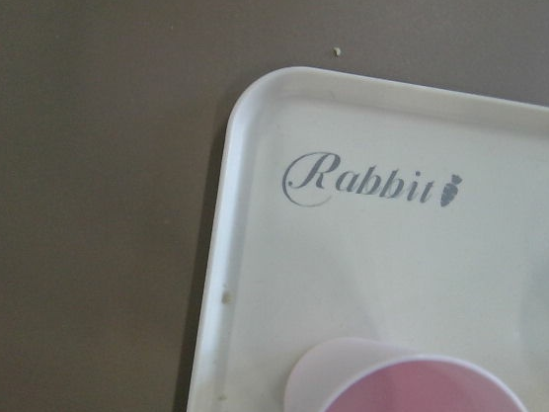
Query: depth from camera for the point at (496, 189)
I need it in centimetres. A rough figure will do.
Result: Roughly 23 centimetres.
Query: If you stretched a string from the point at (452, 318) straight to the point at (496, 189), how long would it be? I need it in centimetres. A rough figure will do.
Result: They're about 7 centimetres apart.
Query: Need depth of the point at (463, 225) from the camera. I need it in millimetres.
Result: Around 228 millimetres.
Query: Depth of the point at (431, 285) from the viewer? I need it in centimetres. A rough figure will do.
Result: 22 centimetres, roughly.
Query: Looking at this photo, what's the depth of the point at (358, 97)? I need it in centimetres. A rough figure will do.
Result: Estimated at 23 centimetres.
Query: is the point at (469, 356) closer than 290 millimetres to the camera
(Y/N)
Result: Y.
